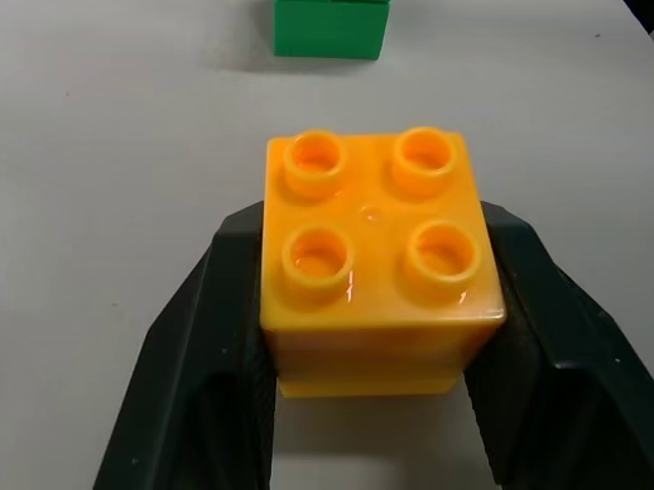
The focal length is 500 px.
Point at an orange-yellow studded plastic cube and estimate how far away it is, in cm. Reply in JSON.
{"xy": [383, 303], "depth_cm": 6.6}
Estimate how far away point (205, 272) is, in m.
0.072
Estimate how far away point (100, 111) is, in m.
0.124
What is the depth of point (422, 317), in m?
0.065
